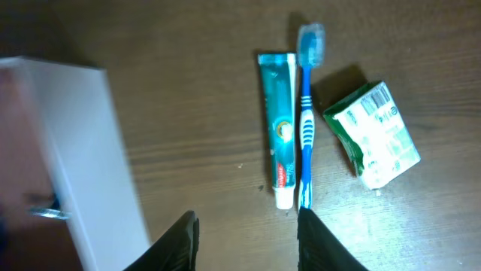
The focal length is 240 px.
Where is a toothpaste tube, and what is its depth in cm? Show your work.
Location: (276, 63)
Edge pixels: (276, 53), (276, 206)
Size in pixels = 206 - 53 = 153 px
Physical size ~ 14.6 cm
Depth = focal length * physical size / size in pixels = 240 * 14.6 / 153 = 22.9 cm
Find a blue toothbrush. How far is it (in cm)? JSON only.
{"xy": [310, 41], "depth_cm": 21.0}
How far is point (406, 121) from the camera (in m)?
0.24
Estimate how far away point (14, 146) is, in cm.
24.0
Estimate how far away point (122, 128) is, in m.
0.24
